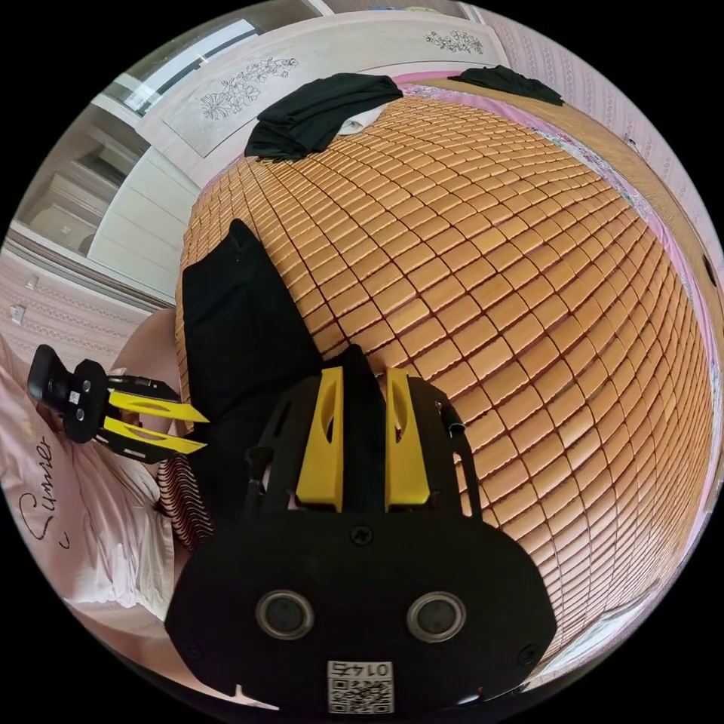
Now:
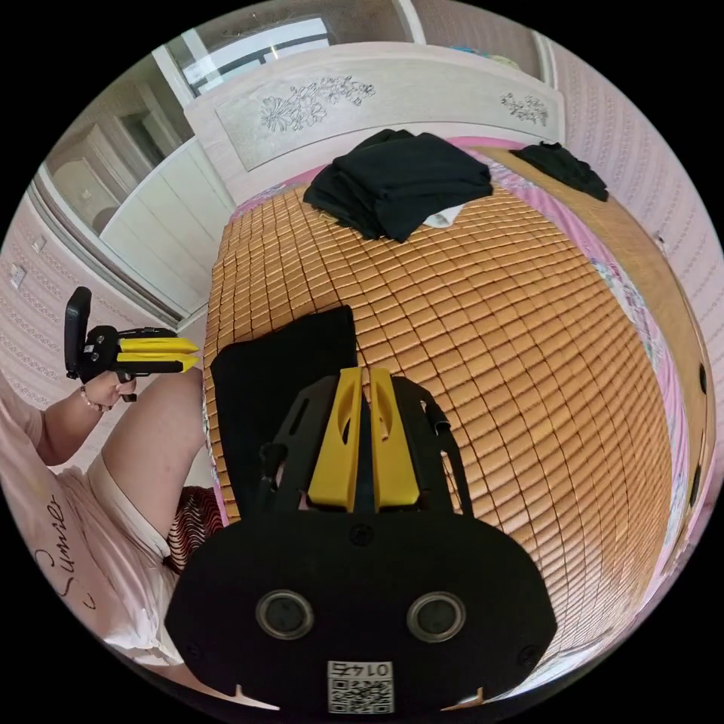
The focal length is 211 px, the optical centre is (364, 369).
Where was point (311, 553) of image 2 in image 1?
on the gripper
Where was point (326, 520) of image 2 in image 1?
on the gripper
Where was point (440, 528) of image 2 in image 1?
on the gripper
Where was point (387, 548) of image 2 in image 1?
on the gripper
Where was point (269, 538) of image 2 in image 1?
on the gripper
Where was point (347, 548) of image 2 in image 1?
on the gripper
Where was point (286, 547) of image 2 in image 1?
on the gripper
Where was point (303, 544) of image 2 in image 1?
on the gripper
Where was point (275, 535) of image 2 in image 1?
on the gripper
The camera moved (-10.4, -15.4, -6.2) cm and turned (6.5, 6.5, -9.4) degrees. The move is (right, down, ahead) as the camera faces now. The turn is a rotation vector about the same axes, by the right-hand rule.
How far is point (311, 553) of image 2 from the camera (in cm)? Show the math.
In image 1: it moves with the camera, so can't triangulate
Depth by eye ≈ 3.9 cm
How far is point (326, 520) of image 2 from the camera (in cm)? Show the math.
In image 1: it moves with the camera, so can't triangulate
Depth by eye ≈ 4.7 cm
